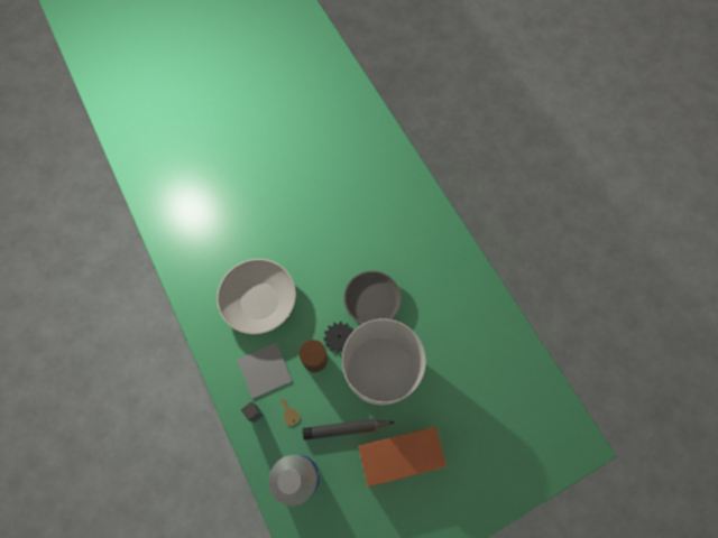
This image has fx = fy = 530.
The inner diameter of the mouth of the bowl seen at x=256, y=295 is 124 millimetres.
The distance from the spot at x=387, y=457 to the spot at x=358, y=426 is 67 millimetres.
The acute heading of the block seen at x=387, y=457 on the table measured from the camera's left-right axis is 14°.
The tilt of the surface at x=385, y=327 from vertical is 3°.
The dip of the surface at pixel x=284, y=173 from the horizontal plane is 0°.
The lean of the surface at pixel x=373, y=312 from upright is 90°.
